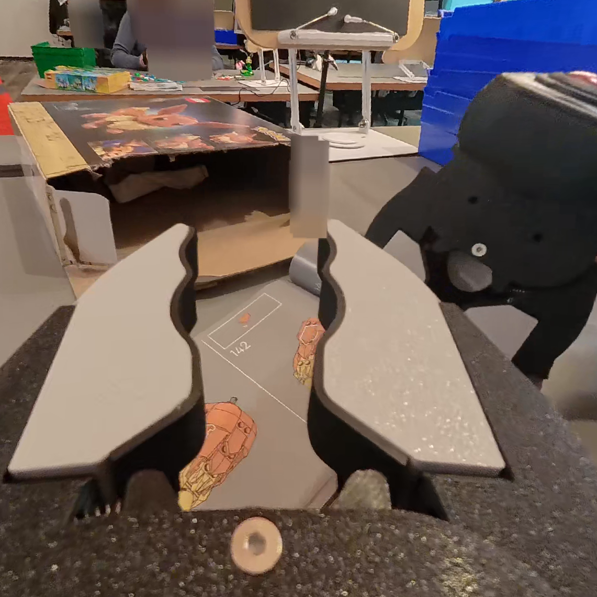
I need to know: is the surface at (540, 292) nearer the camera than the surface at (114, 307) is? Write 1 for yes and 0 for no. Answer: 0
I need to know: is the surface at (65, 365) nearer the camera than the surface at (492, 134) is? Write 1 for yes and 0 for no. Answer: 1
Is the separation between the surface at (486, 383) and the camera under 4 centimetres? Write 1 for yes and 0 for no. Answer: 0
Find the depth of the surface at (104, 494). Measure in centimetres. Answer: 6.5 centimetres.
What's the distance from my viewpoint to the surface at (94, 436)? Measure in centimetres. Answer: 6.6 centimetres.
If you measured straight from the surface at (540, 292) to the surface at (492, 134) with a ruler, what would you get? Measure in centimetres. Answer: 9.7 centimetres.
Please compute the straight-line distance between the surface at (114, 307) and the surface at (65, 365). Measure in centimetres. Answer: 1.7 centimetres.
